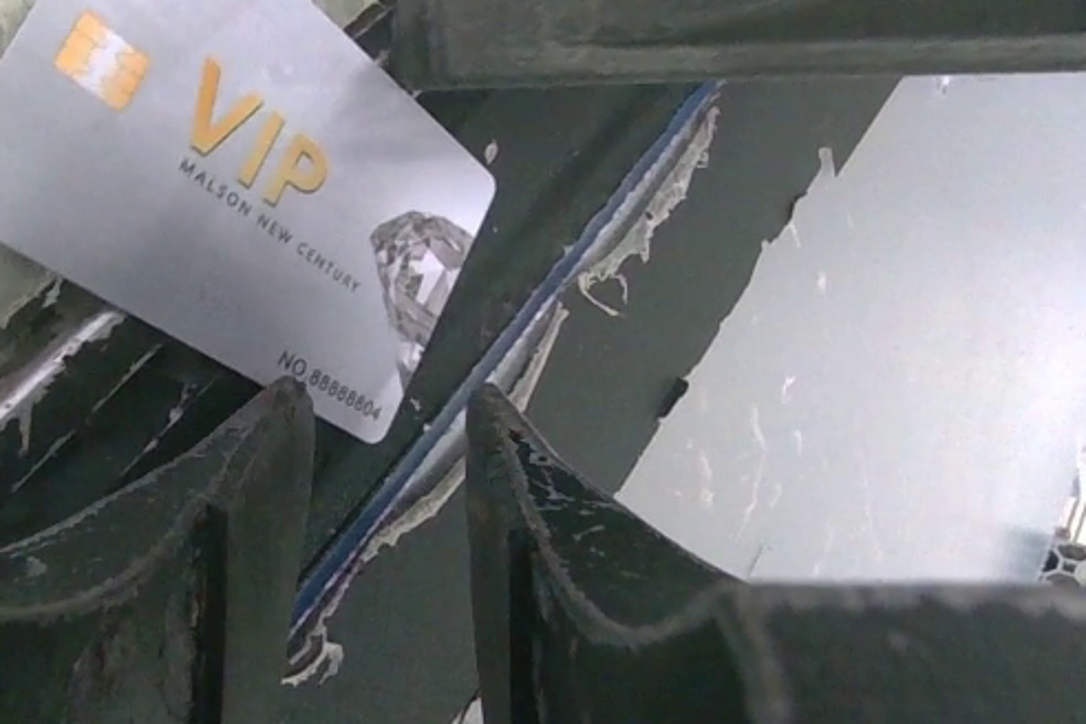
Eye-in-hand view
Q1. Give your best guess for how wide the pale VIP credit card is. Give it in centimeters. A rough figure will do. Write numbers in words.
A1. five centimetres

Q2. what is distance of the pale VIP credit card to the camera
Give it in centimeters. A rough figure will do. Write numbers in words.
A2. fourteen centimetres

